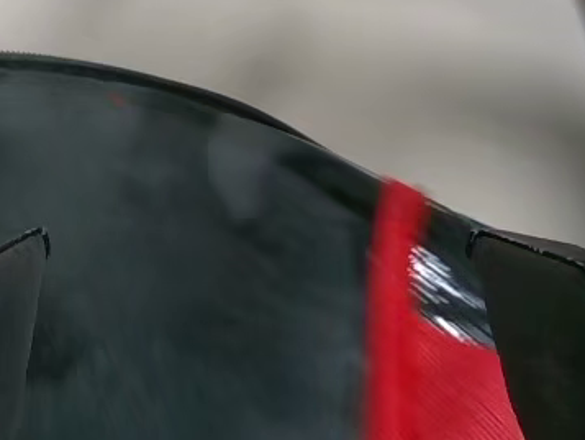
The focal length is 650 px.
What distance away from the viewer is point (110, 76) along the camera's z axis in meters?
0.214

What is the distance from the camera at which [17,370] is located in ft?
0.275

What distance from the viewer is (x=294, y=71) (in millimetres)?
273

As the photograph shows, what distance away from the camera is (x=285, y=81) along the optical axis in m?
0.264

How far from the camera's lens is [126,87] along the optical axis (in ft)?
0.699

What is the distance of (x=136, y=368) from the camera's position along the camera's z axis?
0.138 meters

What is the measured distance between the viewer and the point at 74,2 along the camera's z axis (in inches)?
9.80
